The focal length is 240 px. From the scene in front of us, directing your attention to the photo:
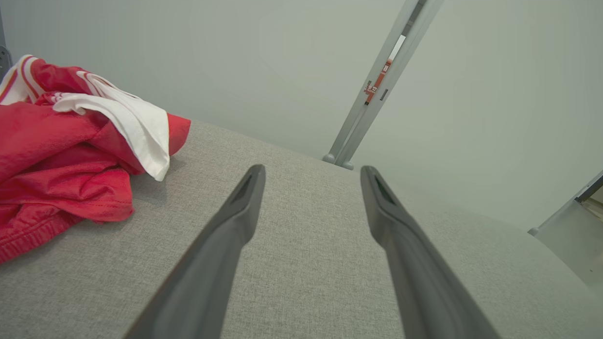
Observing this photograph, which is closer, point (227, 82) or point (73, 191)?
point (73, 191)

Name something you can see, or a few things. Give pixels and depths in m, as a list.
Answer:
- red label [379,80]: 0.653 m
- grey post [360,127]: 0.728 m

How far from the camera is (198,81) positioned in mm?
659

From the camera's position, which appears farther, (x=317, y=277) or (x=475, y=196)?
(x=475, y=196)

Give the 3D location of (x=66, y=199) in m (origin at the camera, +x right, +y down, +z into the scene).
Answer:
(-0.187, 0.024, 0.185)

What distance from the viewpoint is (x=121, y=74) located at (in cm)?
64.8

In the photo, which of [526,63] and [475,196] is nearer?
[526,63]

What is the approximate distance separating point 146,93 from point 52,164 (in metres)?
0.598

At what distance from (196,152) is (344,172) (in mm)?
267

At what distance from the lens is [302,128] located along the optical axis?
0.737 meters

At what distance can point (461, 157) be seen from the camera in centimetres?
77.7

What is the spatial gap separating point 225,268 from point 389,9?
0.692 meters

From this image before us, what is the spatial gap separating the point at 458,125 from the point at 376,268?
63.9 cm

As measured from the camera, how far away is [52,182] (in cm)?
17.6

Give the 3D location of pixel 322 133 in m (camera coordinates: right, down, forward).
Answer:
(0.068, -0.114, 0.745)

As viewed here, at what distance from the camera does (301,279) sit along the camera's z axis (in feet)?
0.776

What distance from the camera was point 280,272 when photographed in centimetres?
23.6

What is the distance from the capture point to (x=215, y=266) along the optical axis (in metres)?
0.064
